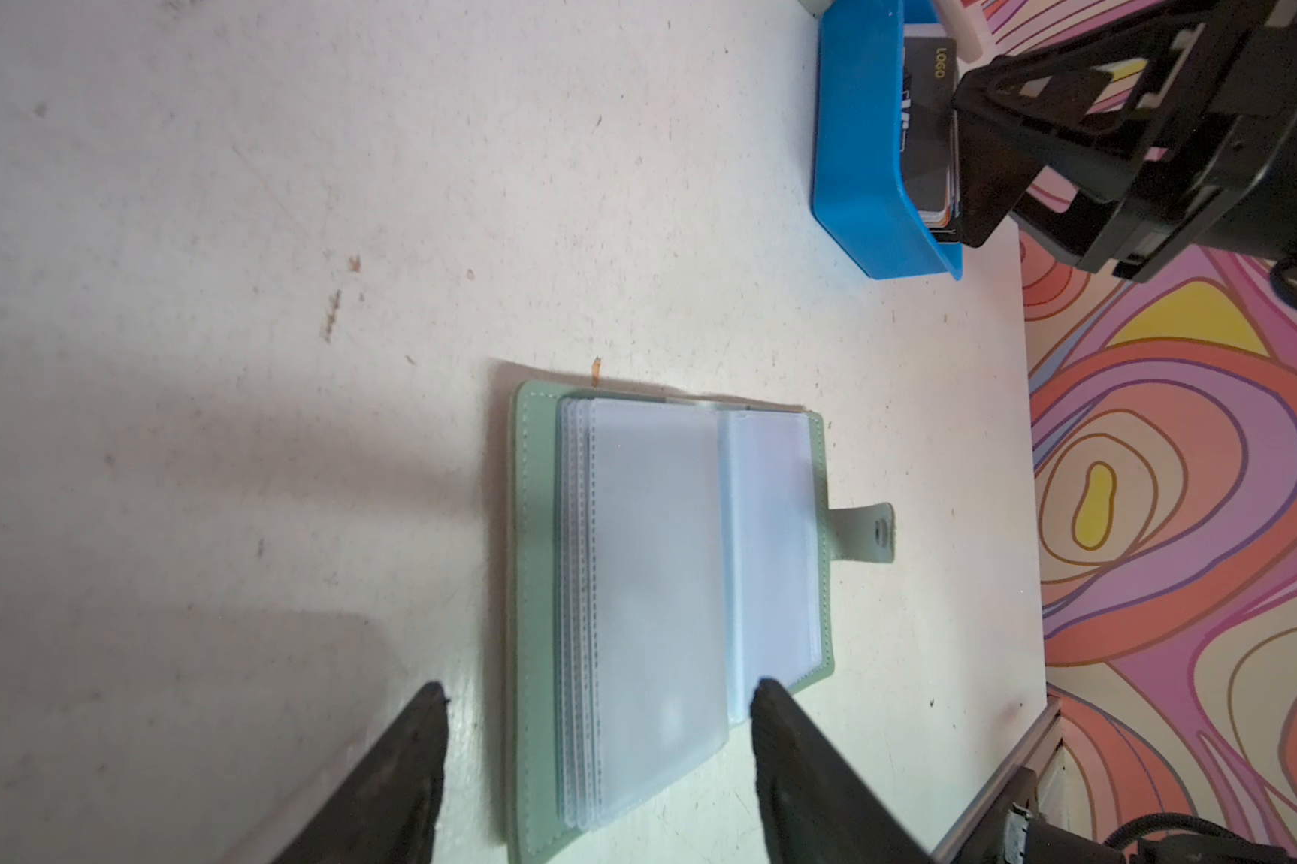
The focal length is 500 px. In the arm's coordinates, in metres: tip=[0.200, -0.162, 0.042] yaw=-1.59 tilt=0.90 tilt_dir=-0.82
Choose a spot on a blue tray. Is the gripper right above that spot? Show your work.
Blue tray: pixel (864, 212)
Where the gripper would land: (509, 675)
Gap right in the picture ~ 0.166 m
Gap up in the picture ~ 0.153 m
Picture right, in the arm's axes = (cos(yaw), sin(yaw)) = (cos(-1.59), sin(-1.59)) = (-0.019, -1.000)
Picture up, in the arm's axes = (-sin(yaw), cos(yaw)) = (1.000, -0.019)
Move = gap right * picture right + gap up * picture up = 0.166 * (-0.019, -1.000) + 0.153 * (1.000, -0.019) = (0.150, -0.169) m
Goal = tip + move = (0.200, -0.162) + (0.150, -0.169) = (0.350, -0.331) m
Distance to move = sqrt(0.150**2 + (-0.169)**2) = 0.226 m
Lined up (within 0.02 m)? 0.226 >= 0.02, so no
